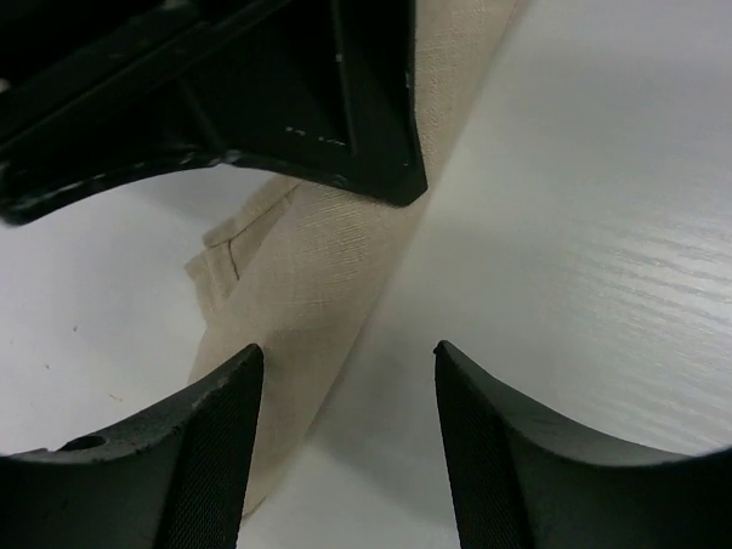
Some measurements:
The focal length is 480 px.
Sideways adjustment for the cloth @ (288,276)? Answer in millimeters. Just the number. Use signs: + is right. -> -19
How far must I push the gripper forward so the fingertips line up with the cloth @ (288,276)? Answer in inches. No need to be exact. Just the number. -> 1
